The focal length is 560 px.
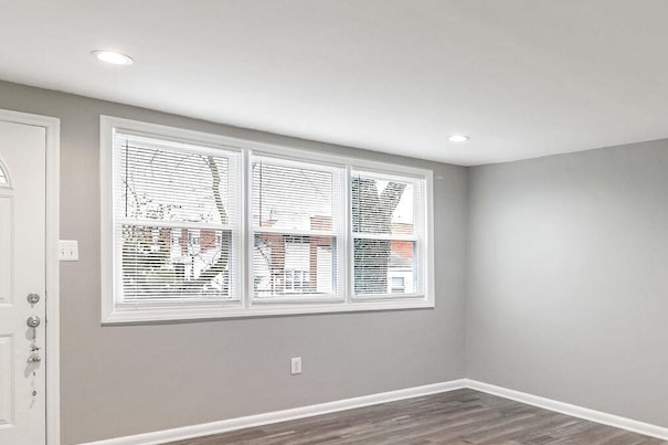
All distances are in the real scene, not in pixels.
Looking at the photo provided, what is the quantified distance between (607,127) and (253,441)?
3490 millimetres

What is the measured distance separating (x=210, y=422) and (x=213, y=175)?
1874 mm

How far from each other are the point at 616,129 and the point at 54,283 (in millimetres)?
4047

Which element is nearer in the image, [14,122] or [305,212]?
[14,122]

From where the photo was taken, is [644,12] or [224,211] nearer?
[644,12]

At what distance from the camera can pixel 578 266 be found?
4760 millimetres

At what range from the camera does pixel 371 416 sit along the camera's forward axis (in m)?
4.69

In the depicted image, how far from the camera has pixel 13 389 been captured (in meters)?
3.65

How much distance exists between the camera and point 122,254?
4124 millimetres

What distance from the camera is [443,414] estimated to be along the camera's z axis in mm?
4711

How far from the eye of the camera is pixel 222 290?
450 cm

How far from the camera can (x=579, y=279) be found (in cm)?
473

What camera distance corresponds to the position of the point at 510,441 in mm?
3993

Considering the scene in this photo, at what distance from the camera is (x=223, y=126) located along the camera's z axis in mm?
4475

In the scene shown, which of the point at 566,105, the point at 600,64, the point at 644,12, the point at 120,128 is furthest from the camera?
the point at 120,128

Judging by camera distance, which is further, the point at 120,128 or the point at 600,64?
the point at 120,128

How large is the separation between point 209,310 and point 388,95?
6.95 ft

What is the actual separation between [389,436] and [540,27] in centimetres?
310

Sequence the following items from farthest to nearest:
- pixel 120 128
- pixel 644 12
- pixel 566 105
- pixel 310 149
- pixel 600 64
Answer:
pixel 310 149
pixel 120 128
pixel 566 105
pixel 600 64
pixel 644 12

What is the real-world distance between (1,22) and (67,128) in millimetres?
1200

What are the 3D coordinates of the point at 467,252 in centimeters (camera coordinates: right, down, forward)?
(145, 32, 587)

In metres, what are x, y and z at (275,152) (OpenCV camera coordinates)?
(-0.46, -0.57, 4.73)

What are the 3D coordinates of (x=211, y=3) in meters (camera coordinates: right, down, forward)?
(-0.48, -0.88, 2.37)
